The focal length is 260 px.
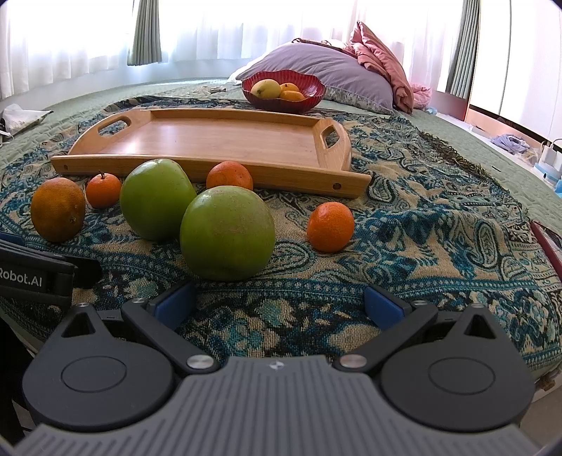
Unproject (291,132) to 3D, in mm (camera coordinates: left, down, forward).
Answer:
(-19, -142, 390)

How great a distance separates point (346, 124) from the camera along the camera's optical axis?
513 millimetres

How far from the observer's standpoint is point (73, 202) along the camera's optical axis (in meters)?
0.153

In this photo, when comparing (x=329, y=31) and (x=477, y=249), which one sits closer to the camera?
(x=477, y=249)

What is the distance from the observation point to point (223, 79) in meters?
1.468

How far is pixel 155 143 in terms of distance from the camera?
321 millimetres

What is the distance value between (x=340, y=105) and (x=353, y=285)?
846 mm

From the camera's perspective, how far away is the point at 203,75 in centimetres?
158.5

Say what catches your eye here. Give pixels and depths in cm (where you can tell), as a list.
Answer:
- red bowl [306,102]: 57.1 cm
- blanket [439,228]: 19.2 cm
- purple pillow [334,75]: 87.2 cm
- wooden tray [210,165]
- tangerine [330,227]: 16.7 cm

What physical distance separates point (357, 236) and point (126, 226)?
17.7 cm

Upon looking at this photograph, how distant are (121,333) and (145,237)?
3.98 inches

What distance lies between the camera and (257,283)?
0.149m

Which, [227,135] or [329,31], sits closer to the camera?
[227,135]

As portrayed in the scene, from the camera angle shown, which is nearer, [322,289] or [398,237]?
[322,289]

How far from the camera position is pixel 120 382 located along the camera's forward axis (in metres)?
0.043

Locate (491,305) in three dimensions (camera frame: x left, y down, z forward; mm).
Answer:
(-152, 58, 134)

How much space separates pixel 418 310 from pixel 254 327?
0.263ft

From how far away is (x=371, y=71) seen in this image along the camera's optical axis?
890mm
